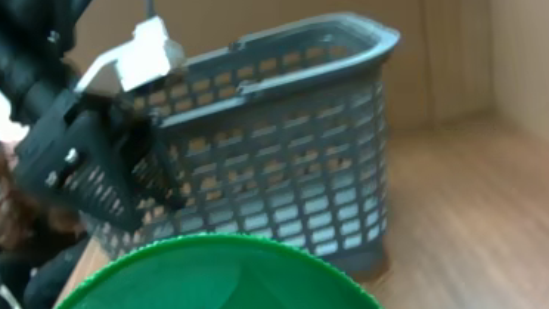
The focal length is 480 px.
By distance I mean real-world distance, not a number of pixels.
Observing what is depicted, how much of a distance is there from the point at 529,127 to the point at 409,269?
0.394 metres

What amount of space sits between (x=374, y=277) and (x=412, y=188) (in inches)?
8.44

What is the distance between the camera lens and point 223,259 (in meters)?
0.077

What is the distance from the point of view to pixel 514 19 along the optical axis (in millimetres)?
804

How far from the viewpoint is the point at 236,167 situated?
52.1 centimetres

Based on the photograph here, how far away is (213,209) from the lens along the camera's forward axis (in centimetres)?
54.2

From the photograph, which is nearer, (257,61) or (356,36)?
(356,36)

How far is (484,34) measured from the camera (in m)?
0.902

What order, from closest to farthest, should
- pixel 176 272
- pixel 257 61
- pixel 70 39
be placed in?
pixel 176 272
pixel 70 39
pixel 257 61

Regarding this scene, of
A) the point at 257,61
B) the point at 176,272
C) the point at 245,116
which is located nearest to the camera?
the point at 176,272

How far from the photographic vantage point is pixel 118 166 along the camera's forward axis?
301 millimetres

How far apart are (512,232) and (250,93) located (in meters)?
0.389

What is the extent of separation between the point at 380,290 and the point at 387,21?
0.519 metres

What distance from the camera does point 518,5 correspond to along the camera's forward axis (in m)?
0.785

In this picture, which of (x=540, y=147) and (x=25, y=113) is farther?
(x=540, y=147)

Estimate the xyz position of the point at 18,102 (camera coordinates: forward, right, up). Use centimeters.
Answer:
(33.9, -19.1, 3.9)

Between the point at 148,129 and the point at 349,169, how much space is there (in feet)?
0.816

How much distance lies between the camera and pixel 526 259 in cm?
57.9

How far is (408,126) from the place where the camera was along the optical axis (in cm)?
97.4

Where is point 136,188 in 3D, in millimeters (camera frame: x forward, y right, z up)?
(396, -118, -29)

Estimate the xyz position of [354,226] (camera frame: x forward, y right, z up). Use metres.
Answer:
(0.587, 0.095, -0.087)

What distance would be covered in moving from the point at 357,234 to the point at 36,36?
0.418 m

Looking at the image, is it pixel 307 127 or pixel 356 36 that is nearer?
pixel 307 127
